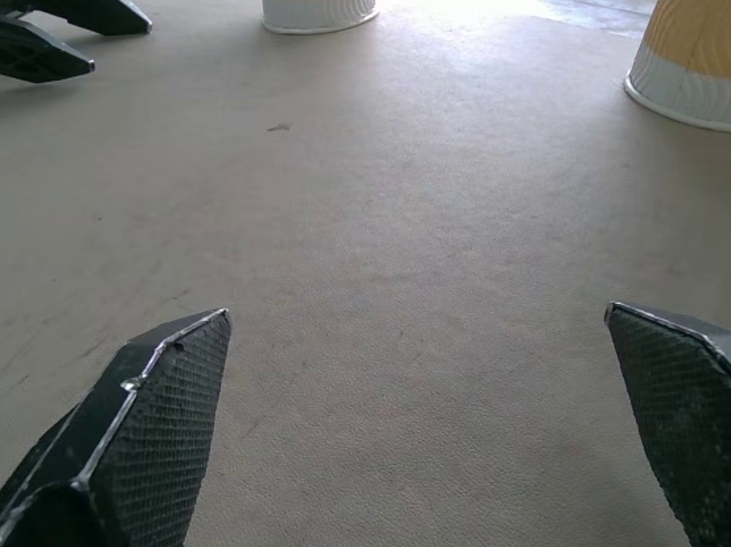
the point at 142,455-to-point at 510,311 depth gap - 68 mm
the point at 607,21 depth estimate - 274 mm
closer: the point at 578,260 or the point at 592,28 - the point at 578,260
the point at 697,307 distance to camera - 129 mm
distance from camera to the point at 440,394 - 119 mm
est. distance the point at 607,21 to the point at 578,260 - 197 mm
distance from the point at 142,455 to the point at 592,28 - 293 mm
